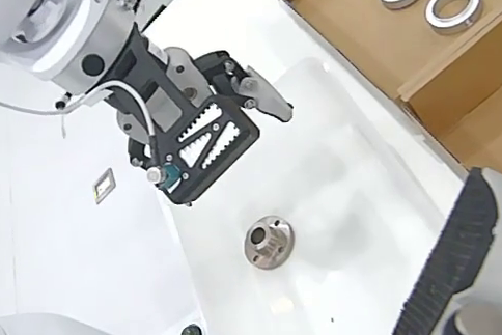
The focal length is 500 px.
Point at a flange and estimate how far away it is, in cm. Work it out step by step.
Position in the image: (269, 241)
Opposite edges: (257, 266), (281, 219)
Span in pixels = √((281 − 257)² + (266 − 219)²) = 53 px
True span ≈ 5.3 cm
Distance from the camera = focal length × true span / span in pixels = 500 × 5.3 / 53 = 50.0 cm
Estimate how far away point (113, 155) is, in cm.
241.8
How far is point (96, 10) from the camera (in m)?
0.312
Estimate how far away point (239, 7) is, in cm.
72.6
